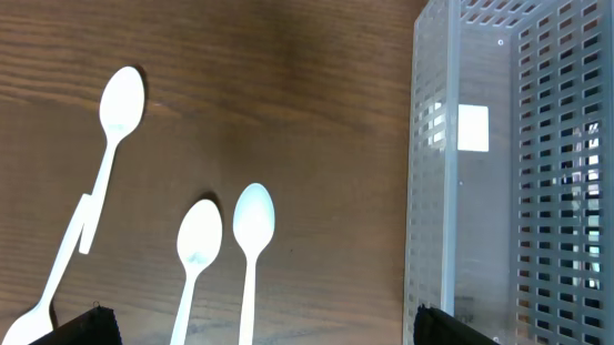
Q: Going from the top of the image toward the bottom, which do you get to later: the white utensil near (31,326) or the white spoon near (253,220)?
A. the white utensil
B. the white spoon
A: A.
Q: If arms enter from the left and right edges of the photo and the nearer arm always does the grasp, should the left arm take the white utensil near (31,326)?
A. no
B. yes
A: B.
